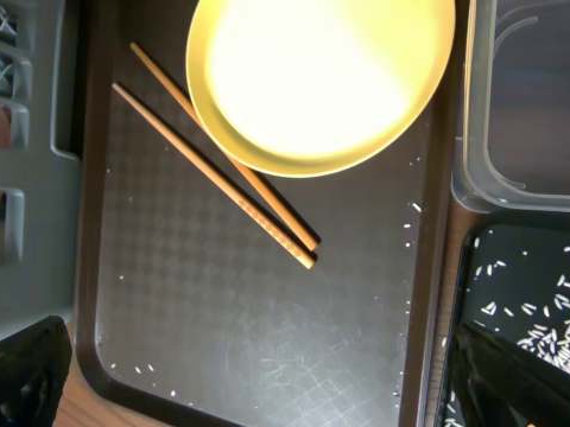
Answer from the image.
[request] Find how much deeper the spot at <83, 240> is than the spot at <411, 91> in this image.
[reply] Approx. 3.5 inches.
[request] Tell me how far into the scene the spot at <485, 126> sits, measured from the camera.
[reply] Approx. 9.5 inches.
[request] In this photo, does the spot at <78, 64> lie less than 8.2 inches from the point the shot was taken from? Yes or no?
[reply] No.
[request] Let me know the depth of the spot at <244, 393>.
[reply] Approx. 11.9 inches.
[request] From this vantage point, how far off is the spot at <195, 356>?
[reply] Approx. 12.5 inches.
